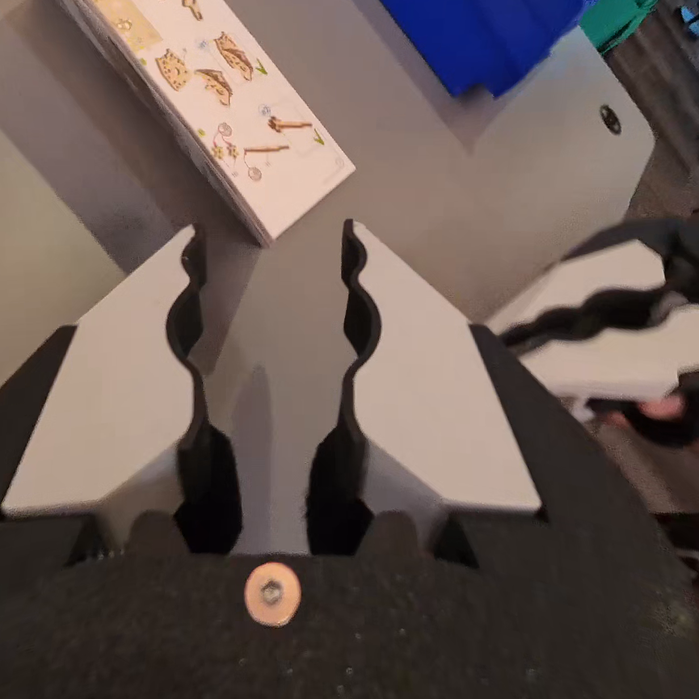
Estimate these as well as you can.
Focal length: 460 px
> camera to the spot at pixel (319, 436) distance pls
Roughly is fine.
Approximately 23 cm.
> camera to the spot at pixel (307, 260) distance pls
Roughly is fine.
Approximately 24 cm.
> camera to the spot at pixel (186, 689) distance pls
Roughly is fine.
Approximately 5 cm.
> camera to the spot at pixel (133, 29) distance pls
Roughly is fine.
Approximately 19 cm.
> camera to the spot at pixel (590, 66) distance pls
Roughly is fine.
Approximately 49 cm.
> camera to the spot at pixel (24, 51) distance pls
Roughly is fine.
Approximately 16 cm.
